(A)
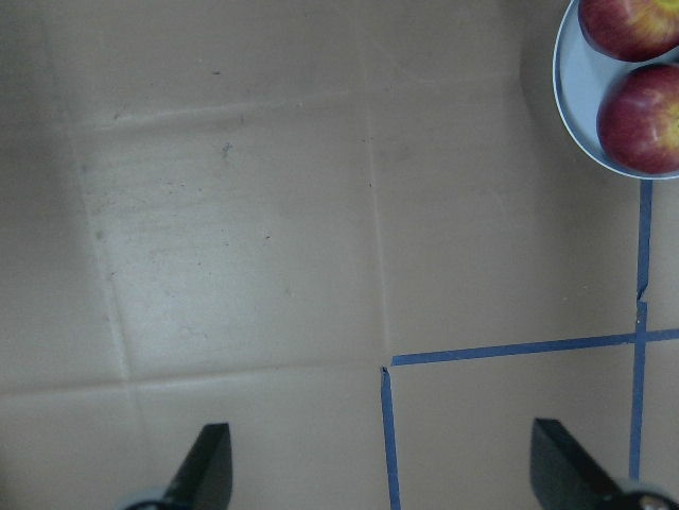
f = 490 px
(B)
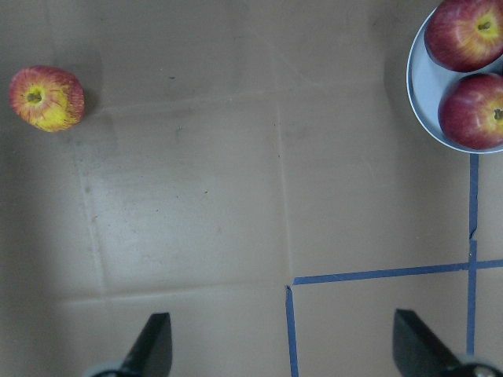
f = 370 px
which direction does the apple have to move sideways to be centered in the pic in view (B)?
right
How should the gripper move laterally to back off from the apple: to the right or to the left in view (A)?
left
